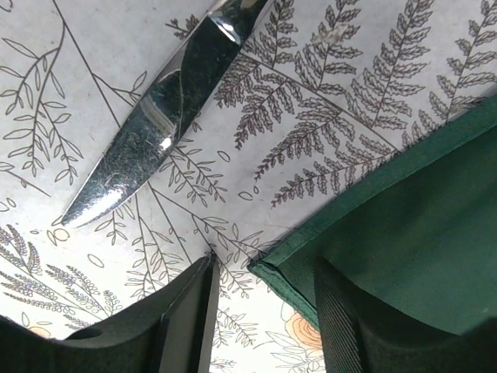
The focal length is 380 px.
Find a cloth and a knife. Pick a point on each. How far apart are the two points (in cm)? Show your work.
Cloth: at (27, 73), depth ≈ 10.6 cm
Knife: at (178, 91), depth ≈ 10.7 cm
Offset across the image ≈ 4.4 cm
Depth offset = 10.7 - 10.6 = 0.1 cm
Total distance = √(offset across the image² + depth offset²) = √(4.4² + 0.1²) = 4.4 cm
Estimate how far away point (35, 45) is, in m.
0.102
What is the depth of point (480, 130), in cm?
11.6
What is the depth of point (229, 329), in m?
0.175
